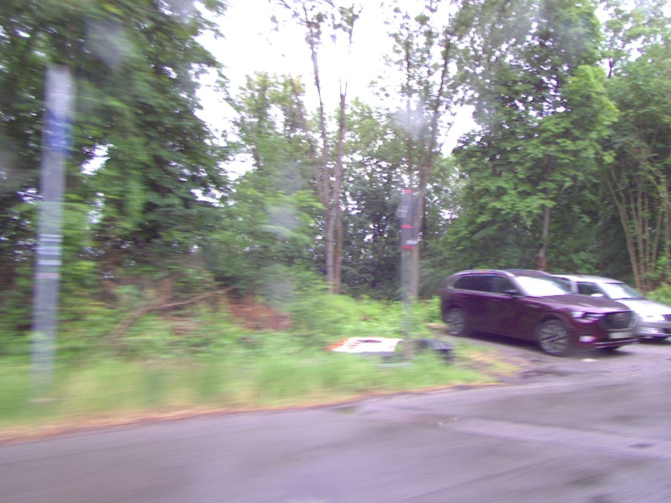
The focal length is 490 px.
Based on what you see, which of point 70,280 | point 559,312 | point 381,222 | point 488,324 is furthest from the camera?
point 381,222

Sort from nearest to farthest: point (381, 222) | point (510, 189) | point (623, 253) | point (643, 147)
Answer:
point (510, 189) → point (643, 147) → point (623, 253) → point (381, 222)

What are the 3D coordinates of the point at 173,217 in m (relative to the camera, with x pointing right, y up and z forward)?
(-5.18, 1.04, 15.63)

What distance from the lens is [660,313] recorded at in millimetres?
11515

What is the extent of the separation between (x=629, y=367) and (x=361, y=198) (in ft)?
102

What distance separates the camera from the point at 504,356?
9805mm

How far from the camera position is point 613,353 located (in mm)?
9857

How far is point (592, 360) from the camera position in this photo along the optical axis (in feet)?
30.0

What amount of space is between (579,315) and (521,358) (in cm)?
144

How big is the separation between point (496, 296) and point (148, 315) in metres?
7.67

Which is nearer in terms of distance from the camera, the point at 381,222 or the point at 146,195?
the point at 146,195

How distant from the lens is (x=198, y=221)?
18.7 meters

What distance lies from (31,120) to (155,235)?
7.52 m

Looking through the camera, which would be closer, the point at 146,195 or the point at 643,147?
the point at 146,195

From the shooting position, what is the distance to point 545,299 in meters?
10.4

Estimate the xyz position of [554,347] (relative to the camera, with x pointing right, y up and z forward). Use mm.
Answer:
(4816, -2022, 10645)

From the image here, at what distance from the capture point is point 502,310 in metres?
11.3

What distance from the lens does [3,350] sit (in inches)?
312

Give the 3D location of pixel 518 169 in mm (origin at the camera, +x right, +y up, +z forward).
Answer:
(8932, 3856, 23740)

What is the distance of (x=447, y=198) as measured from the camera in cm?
3976

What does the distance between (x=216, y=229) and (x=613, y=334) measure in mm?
11252

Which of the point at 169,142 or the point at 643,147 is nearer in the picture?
the point at 169,142

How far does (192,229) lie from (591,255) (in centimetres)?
2593
